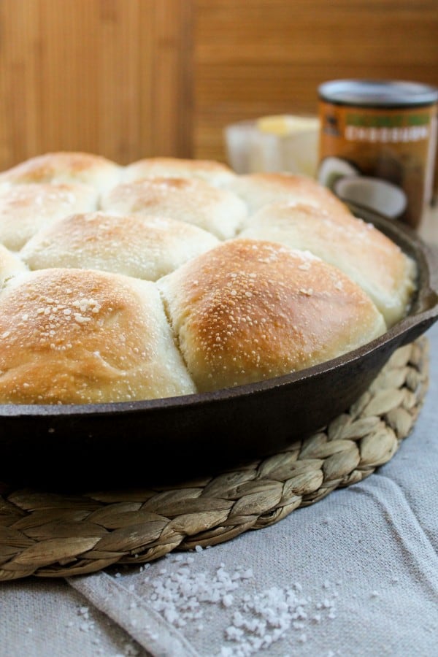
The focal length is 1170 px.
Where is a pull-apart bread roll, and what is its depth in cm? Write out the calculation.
Position in the image: (263, 312)
Edge pixels: (168, 314), (379, 312)
Apparent span = sqrt((379 - 168)**2 + (314 - 312)**2) = 211 px
Actual span ~ 7.8 cm
Distance from the camera = focal length * actual span / apparent span = 1170 * 7.8 / 211 = 43.3 cm
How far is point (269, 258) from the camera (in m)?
0.456
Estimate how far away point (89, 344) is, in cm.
41.1
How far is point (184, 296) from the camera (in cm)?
43.8
